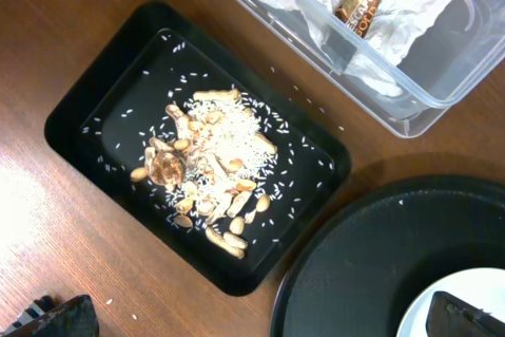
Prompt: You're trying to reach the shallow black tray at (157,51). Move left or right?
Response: left

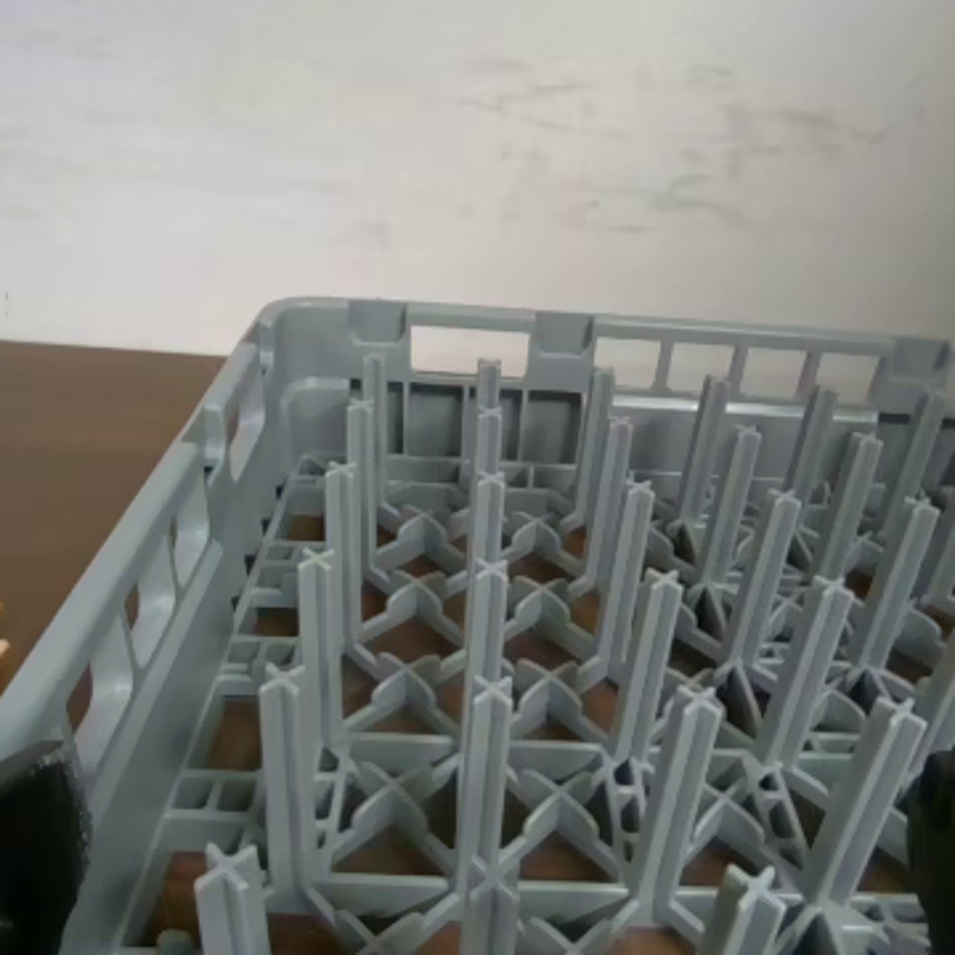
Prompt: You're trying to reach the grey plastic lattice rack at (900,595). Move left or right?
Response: right

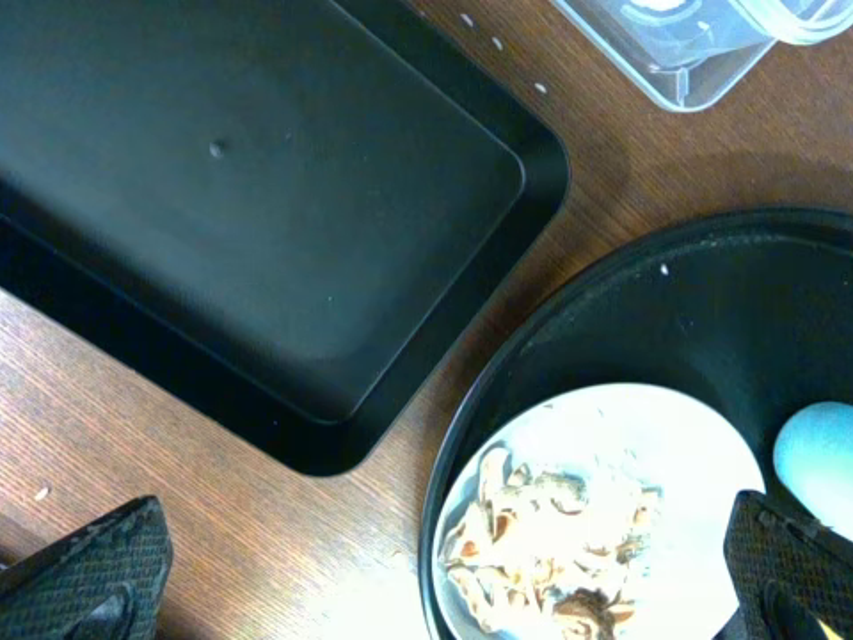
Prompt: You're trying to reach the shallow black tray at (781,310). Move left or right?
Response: right

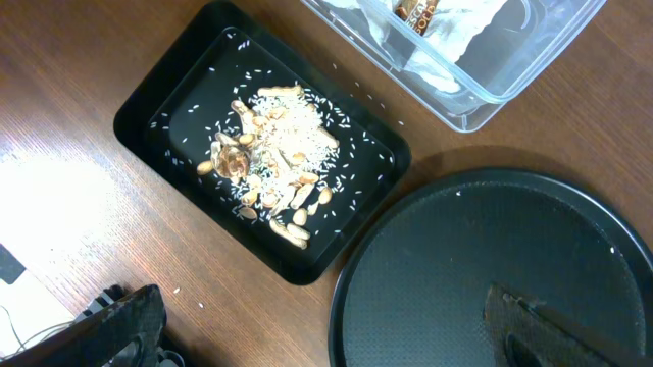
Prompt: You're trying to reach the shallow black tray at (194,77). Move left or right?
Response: left

